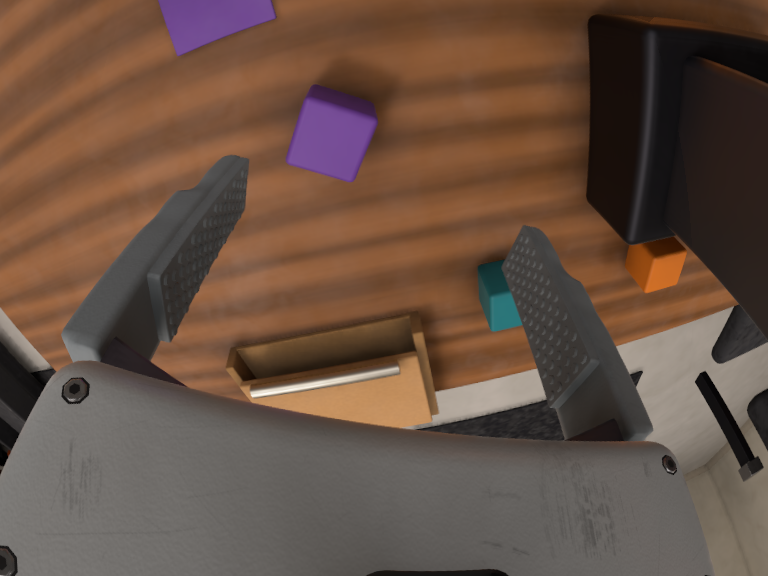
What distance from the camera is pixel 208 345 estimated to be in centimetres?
42.5

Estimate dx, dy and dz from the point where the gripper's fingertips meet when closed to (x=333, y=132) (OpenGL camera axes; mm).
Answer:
(-33, 72, -93)

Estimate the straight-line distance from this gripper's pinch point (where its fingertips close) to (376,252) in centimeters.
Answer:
21.8

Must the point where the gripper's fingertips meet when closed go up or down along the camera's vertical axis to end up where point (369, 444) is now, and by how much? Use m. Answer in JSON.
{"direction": "down", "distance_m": 0.047}

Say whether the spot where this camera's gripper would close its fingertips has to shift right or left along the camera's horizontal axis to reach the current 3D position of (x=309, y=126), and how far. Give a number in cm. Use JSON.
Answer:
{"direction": "left", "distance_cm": 4.8}

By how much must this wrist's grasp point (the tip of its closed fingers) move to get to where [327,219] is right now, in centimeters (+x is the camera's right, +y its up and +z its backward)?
(-4.9, 3.2, -19.1)

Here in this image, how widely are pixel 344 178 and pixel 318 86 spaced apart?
0.072 meters

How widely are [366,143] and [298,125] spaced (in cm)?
4.6

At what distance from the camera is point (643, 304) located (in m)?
0.443

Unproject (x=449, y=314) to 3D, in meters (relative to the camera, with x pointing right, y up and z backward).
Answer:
(0.071, -0.029, -0.421)

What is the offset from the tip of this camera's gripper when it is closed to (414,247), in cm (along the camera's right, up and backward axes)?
(2.8, 1.0, -21.7)

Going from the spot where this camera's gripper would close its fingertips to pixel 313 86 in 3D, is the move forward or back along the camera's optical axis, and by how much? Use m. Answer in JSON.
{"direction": "forward", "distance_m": 0.105}

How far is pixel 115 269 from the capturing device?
0.235 feet

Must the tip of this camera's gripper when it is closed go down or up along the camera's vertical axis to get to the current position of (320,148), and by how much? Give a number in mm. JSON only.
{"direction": "up", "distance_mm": 64}

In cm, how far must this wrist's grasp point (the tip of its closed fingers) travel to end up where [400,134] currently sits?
17.3

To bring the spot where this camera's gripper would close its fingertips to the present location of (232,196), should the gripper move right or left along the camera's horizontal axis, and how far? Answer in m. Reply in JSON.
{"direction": "left", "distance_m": 0.050}

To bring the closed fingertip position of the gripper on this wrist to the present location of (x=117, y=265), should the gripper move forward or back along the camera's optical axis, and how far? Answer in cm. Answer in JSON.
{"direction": "back", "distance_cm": 7.1}

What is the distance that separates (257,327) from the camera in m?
0.412

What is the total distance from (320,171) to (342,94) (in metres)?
0.061

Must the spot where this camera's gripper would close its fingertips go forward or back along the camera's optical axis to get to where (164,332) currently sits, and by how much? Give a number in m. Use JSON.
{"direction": "back", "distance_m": 0.058}
